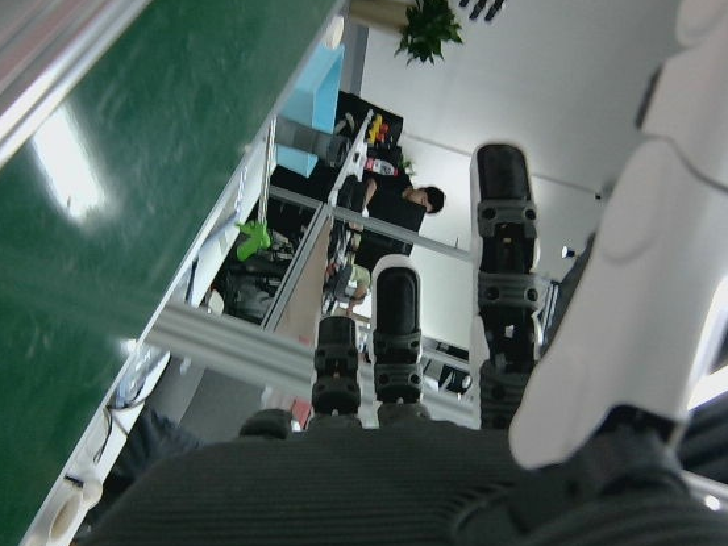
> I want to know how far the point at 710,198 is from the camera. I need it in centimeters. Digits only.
8.0
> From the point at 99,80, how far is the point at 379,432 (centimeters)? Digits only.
31.0
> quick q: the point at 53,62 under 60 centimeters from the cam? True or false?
True.
